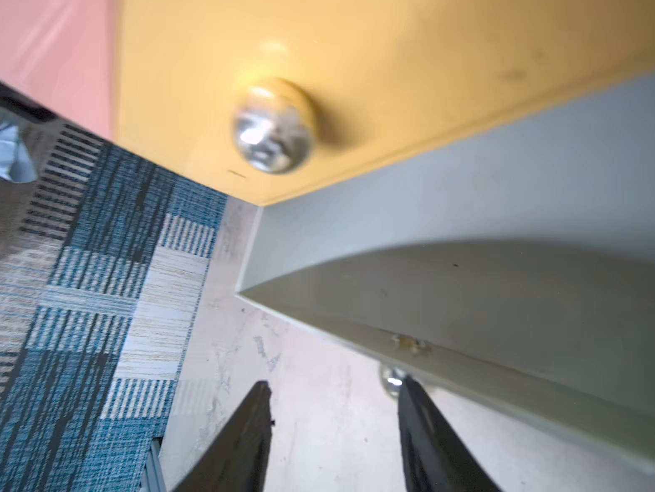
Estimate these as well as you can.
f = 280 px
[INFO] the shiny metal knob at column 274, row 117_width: 1.9 centimetres
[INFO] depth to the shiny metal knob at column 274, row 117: 6.4 centimetres
